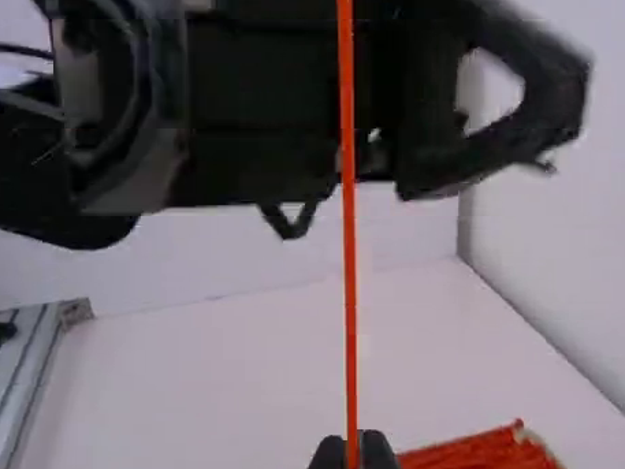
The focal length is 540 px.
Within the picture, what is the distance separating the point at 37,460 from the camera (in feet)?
1.906

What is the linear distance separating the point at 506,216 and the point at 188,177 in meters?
0.755

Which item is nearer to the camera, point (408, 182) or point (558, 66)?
point (558, 66)

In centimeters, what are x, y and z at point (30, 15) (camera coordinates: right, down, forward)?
(-34.2, -26.5, 68.9)

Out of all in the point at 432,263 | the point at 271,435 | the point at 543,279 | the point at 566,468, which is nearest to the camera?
the point at 566,468

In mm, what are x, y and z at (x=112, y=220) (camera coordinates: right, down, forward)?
(-84, -5, 234)

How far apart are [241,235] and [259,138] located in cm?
70.0

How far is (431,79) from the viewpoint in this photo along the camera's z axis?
14.8cm

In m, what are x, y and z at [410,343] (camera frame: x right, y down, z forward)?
(0.136, 0.151, 0.728)

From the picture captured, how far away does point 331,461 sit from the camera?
0.078m

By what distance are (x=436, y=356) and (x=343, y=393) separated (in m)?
0.142

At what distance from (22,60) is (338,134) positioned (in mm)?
679

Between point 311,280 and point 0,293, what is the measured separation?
0.460 meters

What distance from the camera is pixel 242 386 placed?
67.1cm

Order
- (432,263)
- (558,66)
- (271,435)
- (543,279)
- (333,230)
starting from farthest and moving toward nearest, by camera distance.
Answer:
(432,263), (333,230), (543,279), (271,435), (558,66)

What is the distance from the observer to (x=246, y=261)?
2.831 ft

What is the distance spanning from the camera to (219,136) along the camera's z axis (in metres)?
0.150

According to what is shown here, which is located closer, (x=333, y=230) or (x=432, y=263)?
(x=333, y=230)

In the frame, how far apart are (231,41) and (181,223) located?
0.695 metres

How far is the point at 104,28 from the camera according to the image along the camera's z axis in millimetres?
125

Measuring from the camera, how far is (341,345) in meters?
0.735

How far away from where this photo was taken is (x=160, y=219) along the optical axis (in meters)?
0.812
